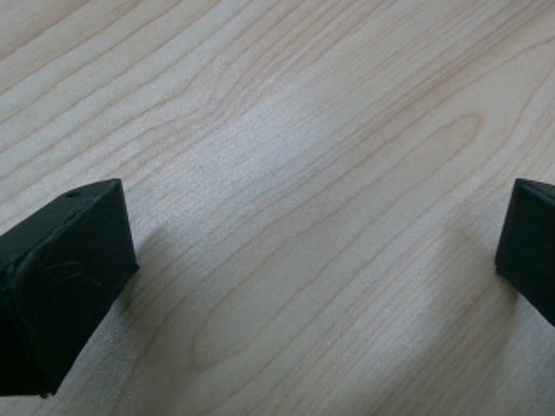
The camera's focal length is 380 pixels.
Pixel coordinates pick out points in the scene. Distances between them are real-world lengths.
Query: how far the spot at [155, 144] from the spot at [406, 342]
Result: 0.088 m
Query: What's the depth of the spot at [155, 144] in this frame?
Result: 0.112 m
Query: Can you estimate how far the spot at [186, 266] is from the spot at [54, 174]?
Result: 0.048 m
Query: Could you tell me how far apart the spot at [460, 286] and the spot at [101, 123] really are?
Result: 0.112 m
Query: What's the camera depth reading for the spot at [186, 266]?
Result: 0.099 m
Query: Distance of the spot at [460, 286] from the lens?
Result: 0.096 m
